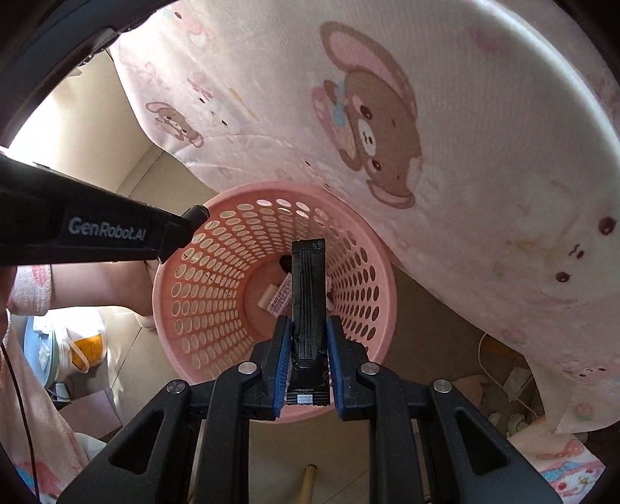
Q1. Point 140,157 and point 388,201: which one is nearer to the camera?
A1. Point 388,201.

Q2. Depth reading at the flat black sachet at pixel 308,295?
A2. 0.130 m.

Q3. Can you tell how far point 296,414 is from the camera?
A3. 0.193 m.

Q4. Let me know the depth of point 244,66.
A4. 0.087 m.

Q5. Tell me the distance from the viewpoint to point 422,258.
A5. 0.157 m.

